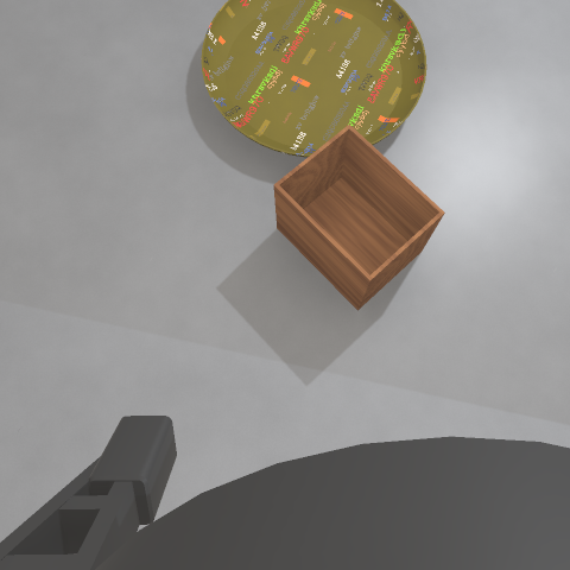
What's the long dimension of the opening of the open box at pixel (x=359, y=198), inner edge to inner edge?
Around 69 mm.
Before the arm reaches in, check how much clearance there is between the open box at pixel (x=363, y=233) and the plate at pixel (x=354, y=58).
Around 4 mm.
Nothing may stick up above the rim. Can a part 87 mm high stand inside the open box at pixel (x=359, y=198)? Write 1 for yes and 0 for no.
0
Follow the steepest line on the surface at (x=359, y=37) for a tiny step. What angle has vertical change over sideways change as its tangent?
Around 0°.
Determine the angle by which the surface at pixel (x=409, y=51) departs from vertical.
Around 47°.
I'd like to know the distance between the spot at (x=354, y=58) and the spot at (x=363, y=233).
Around 131 mm.
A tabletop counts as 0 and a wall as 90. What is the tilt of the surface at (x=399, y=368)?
Around 0°.
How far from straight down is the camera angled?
Around 18°.
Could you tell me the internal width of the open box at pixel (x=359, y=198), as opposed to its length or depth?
Around 52 mm.
